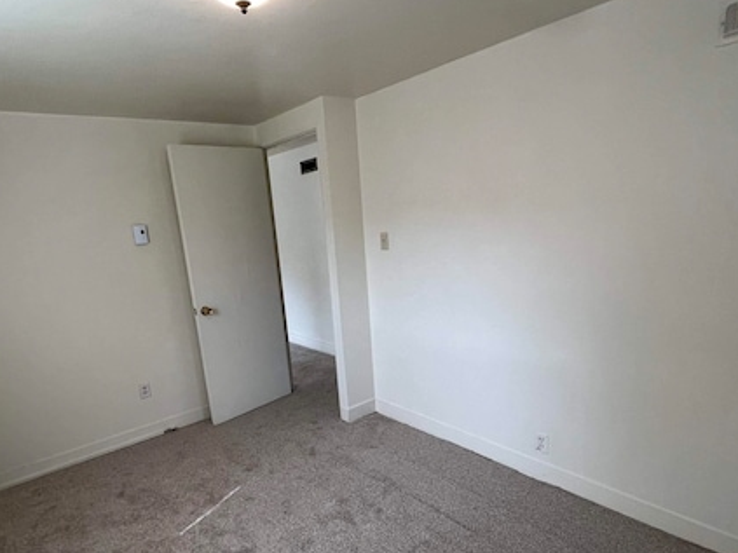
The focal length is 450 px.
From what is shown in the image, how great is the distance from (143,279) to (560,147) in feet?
8.97

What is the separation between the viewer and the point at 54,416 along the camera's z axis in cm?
274

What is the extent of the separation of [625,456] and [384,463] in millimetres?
1269

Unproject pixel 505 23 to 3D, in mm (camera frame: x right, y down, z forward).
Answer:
(584, -1087, 2127)

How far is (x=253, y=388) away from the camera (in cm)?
355

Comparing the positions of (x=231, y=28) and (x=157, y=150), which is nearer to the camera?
(x=231, y=28)

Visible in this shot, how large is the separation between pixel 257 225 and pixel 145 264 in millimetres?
882

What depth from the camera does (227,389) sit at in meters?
3.36

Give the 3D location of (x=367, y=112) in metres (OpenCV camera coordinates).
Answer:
(-0.03, -1.06, 3.09)

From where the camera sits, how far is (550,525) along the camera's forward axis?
204cm

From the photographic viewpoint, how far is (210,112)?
3.15 m

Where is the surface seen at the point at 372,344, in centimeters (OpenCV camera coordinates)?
(2, 53, 335)

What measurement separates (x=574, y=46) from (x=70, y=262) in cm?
305

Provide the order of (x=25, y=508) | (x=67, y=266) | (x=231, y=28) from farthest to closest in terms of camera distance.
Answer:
1. (x=67, y=266)
2. (x=25, y=508)
3. (x=231, y=28)

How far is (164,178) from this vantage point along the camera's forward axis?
3.22 m

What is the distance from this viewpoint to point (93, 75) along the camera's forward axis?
2.21 metres

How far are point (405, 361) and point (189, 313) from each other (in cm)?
169

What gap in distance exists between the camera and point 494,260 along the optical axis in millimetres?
2504

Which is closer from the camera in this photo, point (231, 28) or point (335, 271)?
point (231, 28)

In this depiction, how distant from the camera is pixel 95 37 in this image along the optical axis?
71.3 inches

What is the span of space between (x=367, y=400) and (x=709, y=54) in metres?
2.65

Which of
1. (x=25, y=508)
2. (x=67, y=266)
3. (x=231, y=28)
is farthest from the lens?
(x=67, y=266)

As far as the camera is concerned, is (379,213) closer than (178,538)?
No
